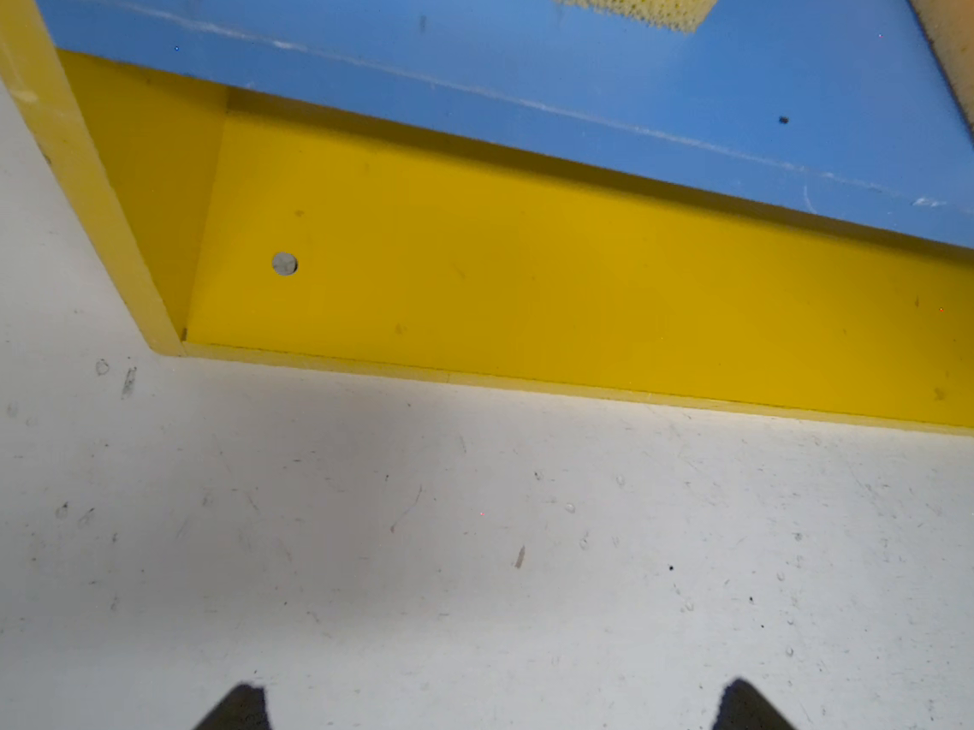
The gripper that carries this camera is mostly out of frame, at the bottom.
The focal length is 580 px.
### how should u move the fingers to reach the yellow bottom level seen at (560, 293) (side, height, depth)
Answer in a sentence.
I'd say 3.3 cm right, 0.1 cm up and 19.0 cm forward.

